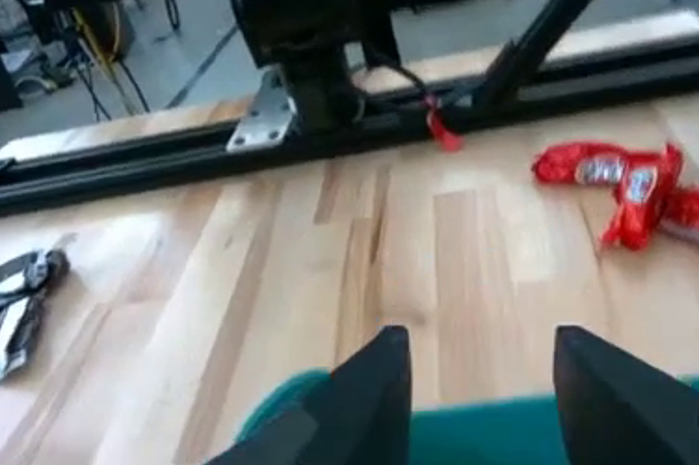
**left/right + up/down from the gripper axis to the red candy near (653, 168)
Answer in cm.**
Go 12.0 cm right and 2.2 cm down.

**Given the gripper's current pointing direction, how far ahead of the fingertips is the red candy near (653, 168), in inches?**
About 9.8 in along the axis.

